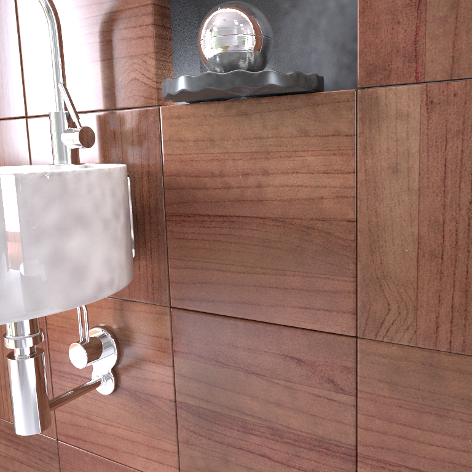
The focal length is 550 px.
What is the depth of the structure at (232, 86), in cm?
75.2
